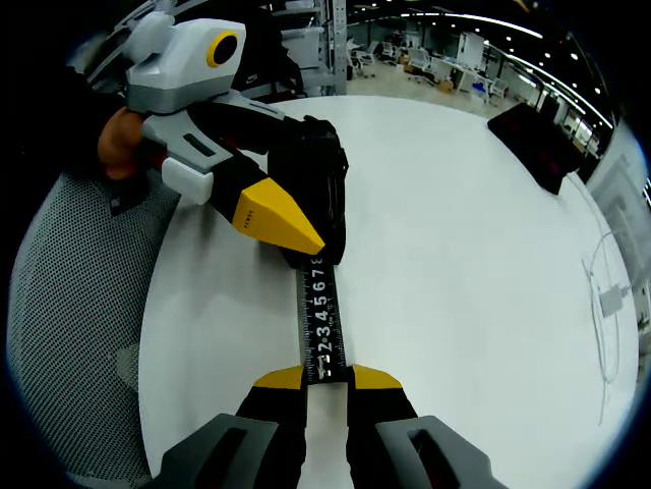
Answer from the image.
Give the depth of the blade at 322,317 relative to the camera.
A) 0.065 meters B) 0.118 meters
B
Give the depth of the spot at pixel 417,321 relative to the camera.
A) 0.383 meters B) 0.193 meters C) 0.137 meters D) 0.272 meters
C
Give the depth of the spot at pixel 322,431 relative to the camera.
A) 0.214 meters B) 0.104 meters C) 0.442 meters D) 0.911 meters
B
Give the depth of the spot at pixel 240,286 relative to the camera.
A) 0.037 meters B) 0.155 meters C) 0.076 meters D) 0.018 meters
B
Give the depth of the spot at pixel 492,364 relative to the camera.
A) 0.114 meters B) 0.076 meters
A
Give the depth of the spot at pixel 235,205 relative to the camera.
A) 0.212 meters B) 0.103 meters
B
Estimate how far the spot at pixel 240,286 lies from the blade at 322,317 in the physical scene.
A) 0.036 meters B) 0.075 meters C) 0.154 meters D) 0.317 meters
B
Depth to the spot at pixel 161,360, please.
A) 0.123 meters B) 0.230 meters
A
